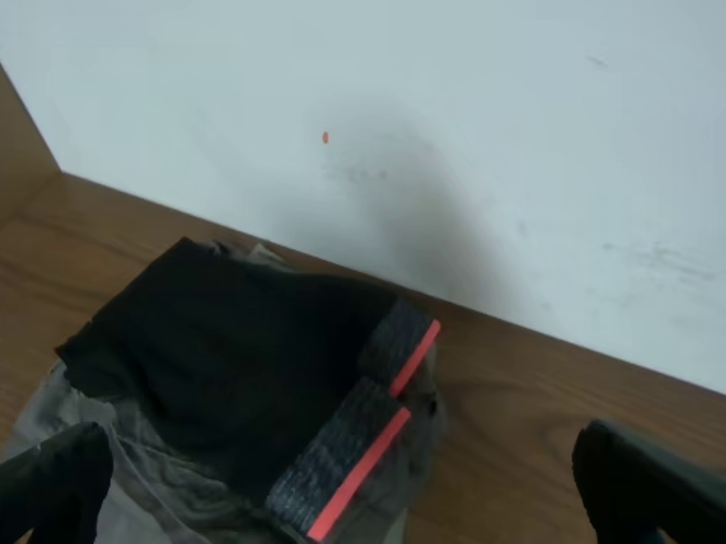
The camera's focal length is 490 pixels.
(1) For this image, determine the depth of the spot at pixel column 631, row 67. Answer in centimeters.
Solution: 29.4 centimetres
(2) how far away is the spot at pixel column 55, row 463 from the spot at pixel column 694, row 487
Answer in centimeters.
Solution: 9.4 centimetres
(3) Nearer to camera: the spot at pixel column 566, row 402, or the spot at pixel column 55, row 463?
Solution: the spot at pixel column 55, row 463
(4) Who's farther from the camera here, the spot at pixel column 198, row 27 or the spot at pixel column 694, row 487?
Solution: the spot at pixel column 198, row 27
